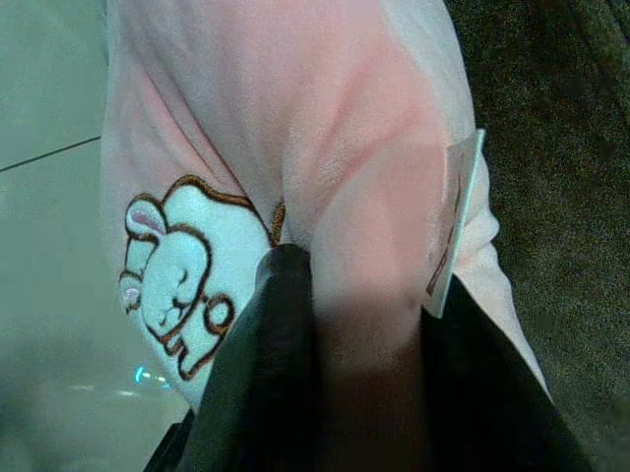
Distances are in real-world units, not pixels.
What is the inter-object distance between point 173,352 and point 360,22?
9.8 centimetres

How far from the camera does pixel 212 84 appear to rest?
0.318ft

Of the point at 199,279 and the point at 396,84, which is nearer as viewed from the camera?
the point at 396,84

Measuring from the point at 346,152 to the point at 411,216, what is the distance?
0.019m

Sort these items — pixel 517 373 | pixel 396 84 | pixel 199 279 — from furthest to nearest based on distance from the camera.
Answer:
pixel 199 279
pixel 396 84
pixel 517 373

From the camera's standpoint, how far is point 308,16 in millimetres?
81

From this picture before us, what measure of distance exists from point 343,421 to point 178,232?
75 mm

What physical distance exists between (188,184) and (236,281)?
0.106 feet

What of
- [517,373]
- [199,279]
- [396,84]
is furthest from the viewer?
[199,279]

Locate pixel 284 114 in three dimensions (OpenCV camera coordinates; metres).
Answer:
(-0.007, -0.026, 0.087)

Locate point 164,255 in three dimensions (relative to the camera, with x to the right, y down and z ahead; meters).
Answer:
(-0.045, 0.007, 0.117)

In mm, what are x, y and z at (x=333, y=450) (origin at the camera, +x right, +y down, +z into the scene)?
(3, 34, 62)

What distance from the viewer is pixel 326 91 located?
0.267 ft

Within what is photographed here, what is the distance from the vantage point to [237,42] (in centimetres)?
8.7

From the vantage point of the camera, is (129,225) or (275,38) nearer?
(275,38)

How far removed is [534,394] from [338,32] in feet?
0.240

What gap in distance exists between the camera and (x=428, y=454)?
6.1 cm

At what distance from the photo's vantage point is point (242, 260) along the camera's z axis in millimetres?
107

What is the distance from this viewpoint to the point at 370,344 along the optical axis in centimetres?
6.4

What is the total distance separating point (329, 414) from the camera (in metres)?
0.063

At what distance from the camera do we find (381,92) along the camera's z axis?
0.079 m

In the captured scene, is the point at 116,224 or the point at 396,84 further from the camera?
the point at 116,224

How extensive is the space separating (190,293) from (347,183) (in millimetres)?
61
